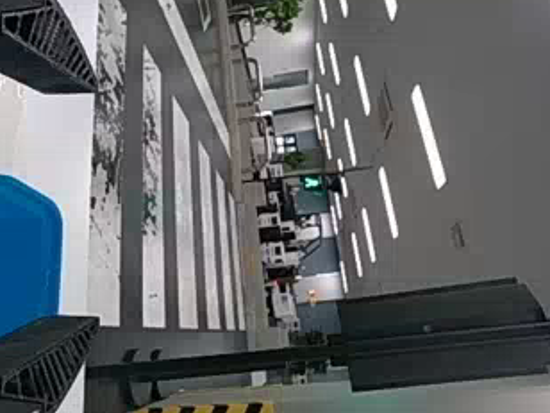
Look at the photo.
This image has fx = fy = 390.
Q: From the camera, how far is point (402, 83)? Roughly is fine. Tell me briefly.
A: Point (402, 83) appears at a camera distance of 4.7 meters.
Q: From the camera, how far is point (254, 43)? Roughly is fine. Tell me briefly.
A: Point (254, 43) appears at a camera distance of 6.7 meters.
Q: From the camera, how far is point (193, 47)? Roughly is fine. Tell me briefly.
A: Point (193, 47) appears at a camera distance of 5.0 meters.
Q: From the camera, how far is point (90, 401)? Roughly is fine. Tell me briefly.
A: Point (90, 401) appears at a camera distance of 1.7 meters.
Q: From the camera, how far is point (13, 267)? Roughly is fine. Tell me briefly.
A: Point (13, 267) appears at a camera distance of 0.3 meters.
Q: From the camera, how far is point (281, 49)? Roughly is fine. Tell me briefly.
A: Point (281, 49) appears at a camera distance of 6.7 meters.
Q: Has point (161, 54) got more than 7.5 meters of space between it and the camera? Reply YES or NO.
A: NO
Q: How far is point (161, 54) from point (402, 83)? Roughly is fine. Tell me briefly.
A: A straight line from point (161, 54) to point (402, 83) would be 2.8 meters long.
